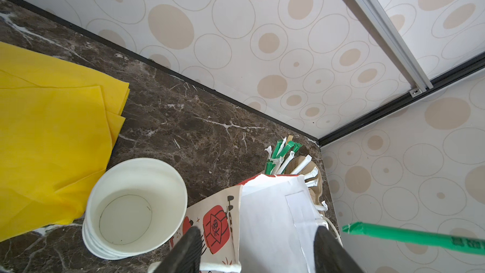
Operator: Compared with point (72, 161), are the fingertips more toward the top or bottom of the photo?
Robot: Bottom
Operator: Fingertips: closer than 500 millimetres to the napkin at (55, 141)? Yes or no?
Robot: Yes
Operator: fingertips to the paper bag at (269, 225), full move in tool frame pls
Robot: 22 millimetres right, 180 millimetres down, 148 millimetres forward
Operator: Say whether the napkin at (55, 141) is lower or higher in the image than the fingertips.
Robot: Higher
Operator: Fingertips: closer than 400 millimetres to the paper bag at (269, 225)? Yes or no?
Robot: Yes
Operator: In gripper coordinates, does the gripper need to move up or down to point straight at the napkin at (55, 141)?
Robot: Down
